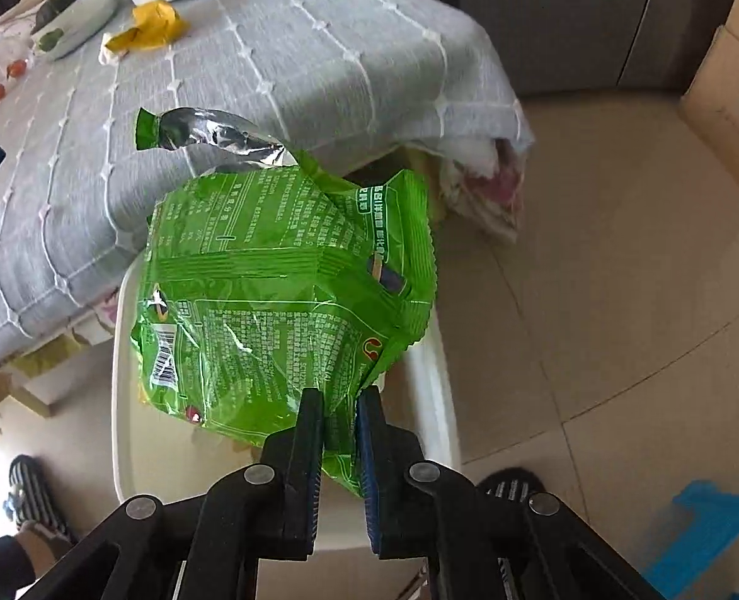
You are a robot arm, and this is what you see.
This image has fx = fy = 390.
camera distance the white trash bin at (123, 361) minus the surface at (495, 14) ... -195 mm
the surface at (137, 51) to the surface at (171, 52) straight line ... 73 mm
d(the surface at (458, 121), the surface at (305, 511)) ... 319 mm
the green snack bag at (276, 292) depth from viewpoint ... 137 mm
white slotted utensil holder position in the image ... not in frame
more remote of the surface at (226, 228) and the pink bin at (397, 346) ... pink bin not visible
